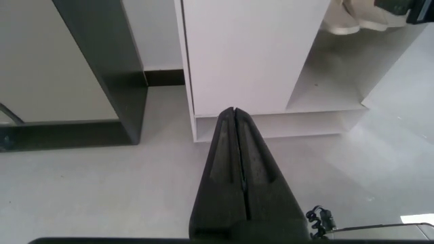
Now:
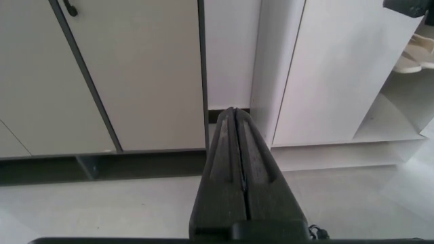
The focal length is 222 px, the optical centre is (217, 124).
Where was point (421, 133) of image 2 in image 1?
[362, 103]
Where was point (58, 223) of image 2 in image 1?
out of view
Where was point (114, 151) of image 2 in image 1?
[13, 123]
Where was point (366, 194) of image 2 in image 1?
[299, 166]
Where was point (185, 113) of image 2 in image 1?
[78, 83]
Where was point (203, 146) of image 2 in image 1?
[116, 117]
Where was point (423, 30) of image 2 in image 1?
out of view
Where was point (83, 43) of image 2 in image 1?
out of view
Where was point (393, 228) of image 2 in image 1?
[316, 200]
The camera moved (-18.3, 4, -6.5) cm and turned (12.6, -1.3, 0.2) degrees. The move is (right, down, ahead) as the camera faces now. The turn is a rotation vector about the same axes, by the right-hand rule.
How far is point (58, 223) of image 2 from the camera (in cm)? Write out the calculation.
Match in image 1: out of view, so can't triangulate
Depth ≈ 53.9 cm
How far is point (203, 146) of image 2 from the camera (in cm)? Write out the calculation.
Match in image 1: (116, 117)
Lens distortion: small
With the camera's turn undone = (116, 117) rotated by (-12.6, 1.3, -0.2) degrees = (120, 166)
Shift in x = 120 - 203 = -83 px
Pixels from centre = 120 - 217 = -97 px
Depth = (focal length · move right - pixels from centre · move ahead) / shift = (222 · (-18.3) - (-97) · (-6.5)) / (-83) = (-4062.6 - 630.5) / (-83) = -4693.1 / (-83) = 56.5 cm
